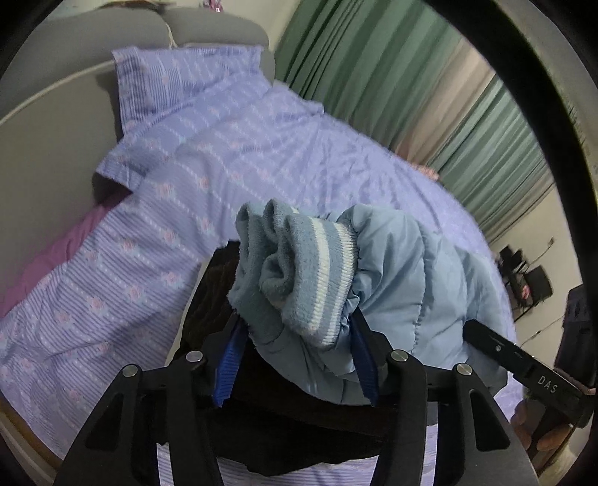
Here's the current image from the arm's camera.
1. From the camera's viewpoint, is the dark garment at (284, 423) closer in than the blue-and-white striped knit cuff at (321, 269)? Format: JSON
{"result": false}
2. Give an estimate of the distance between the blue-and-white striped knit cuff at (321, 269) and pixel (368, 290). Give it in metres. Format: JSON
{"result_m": 0.027}
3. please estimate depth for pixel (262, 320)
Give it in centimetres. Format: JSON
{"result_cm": 10.0}
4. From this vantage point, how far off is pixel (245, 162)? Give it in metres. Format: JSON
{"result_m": 0.392}
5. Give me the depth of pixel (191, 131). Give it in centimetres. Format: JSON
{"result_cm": 37.1}
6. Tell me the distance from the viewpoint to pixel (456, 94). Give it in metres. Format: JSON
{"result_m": 1.247}
